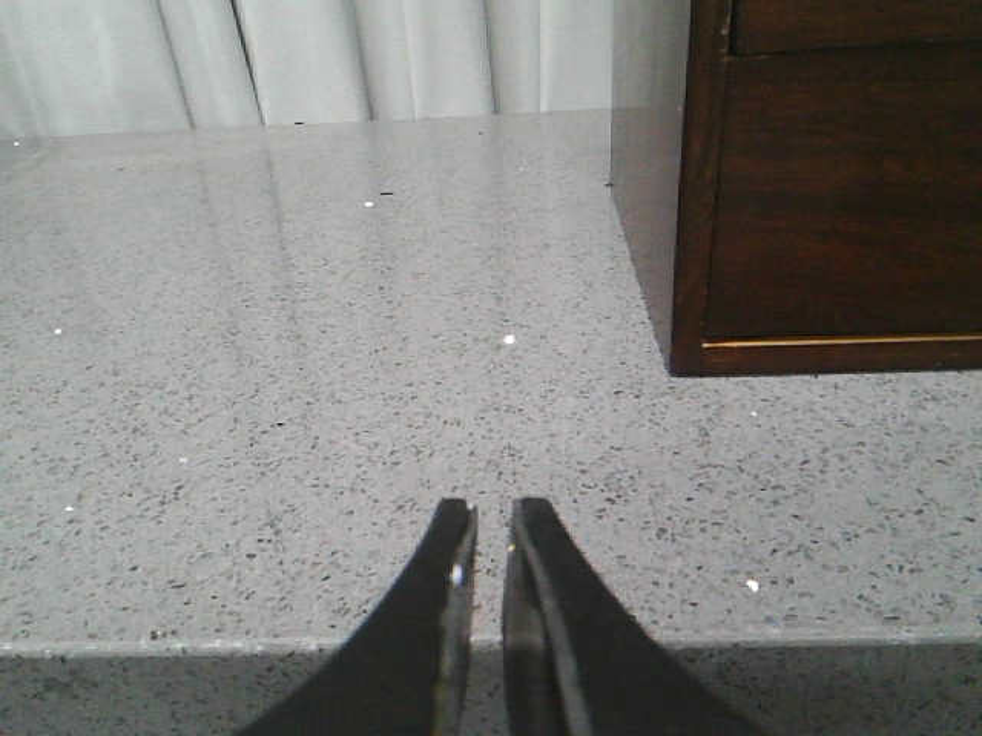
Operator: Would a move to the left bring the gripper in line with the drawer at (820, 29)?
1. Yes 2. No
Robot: 2. No
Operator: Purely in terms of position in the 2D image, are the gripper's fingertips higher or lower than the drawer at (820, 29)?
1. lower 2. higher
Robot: 1. lower
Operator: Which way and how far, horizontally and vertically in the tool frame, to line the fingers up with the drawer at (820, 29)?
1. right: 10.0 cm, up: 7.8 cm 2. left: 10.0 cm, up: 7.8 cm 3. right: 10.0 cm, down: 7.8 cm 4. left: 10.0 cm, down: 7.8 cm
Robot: 1. right: 10.0 cm, up: 7.8 cm
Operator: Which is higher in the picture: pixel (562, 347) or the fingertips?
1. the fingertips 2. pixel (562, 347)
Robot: 2. pixel (562, 347)
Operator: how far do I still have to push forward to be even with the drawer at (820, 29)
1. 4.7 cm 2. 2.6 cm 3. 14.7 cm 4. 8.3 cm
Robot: 3. 14.7 cm
